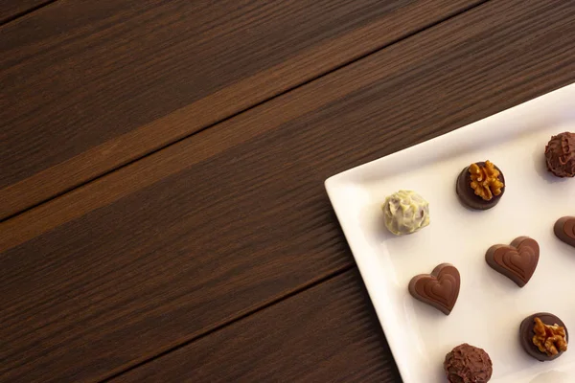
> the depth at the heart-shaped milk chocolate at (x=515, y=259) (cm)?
47.6
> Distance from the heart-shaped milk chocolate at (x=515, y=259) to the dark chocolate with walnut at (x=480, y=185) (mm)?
48
